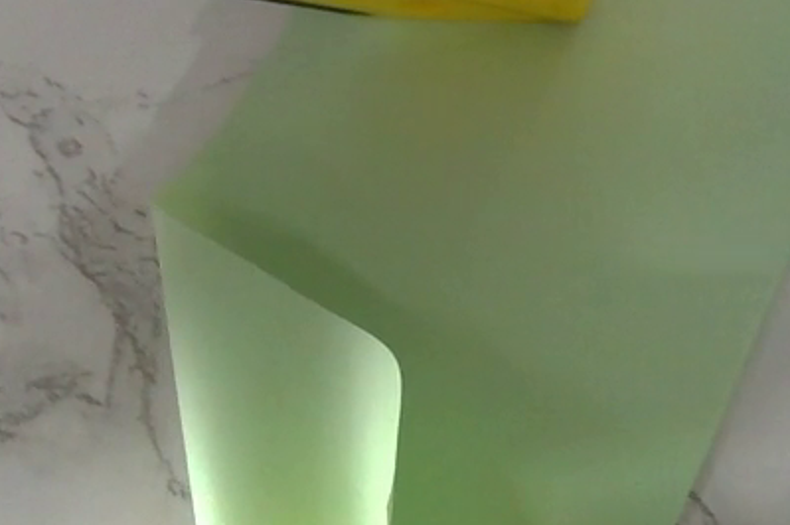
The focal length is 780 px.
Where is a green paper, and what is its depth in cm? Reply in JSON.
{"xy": [555, 216], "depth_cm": 12.5}
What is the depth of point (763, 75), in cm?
12.7
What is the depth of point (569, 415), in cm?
11.3
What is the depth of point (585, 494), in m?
0.109
